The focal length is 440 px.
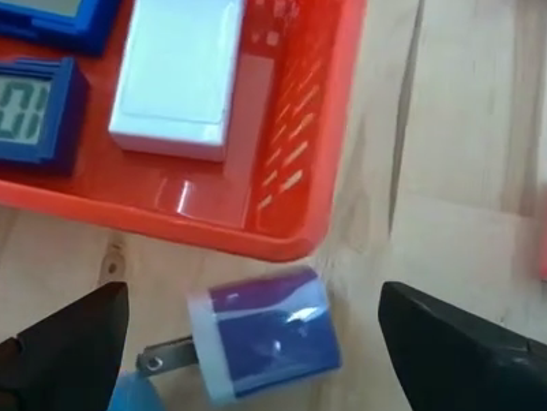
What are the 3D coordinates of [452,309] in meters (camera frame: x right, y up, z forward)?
(0.036, -0.022, 0.095)

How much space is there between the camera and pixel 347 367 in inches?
5.26

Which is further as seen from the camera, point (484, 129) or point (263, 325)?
point (484, 129)

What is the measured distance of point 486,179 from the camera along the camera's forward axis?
0.500 feet

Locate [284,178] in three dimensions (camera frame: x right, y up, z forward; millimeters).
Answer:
(2, 7, 112)

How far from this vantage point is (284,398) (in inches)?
5.10

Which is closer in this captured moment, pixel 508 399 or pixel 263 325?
pixel 508 399

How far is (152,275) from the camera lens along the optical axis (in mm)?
134

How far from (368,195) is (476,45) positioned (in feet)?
0.221

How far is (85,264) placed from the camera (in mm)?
132

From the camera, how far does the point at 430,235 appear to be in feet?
0.479

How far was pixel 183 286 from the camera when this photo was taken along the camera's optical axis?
0.134 meters

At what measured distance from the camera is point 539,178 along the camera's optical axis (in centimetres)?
15.4

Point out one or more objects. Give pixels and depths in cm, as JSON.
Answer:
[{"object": "red tray", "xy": [228, 197], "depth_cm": 14.0}, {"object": "white rectangular block", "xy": [179, 67], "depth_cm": 13.1}]

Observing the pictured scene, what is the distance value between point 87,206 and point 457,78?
13.3cm

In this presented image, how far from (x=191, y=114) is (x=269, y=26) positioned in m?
0.049

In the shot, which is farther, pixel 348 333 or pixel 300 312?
pixel 348 333
